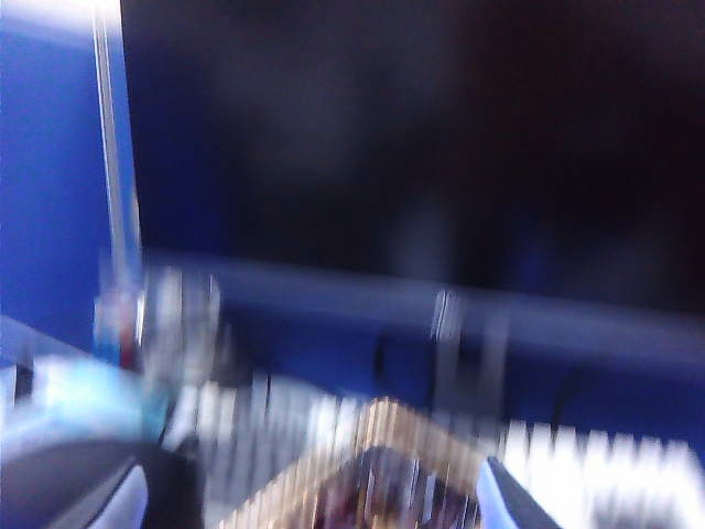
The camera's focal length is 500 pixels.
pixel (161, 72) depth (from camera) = 16.3 inches
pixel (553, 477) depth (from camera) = 15.1 inches
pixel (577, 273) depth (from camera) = 13.3 inches
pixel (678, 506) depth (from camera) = 14.0 inches
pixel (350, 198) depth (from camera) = 15.1 inches
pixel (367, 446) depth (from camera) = 15.0 inches
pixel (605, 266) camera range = 13.0 inches
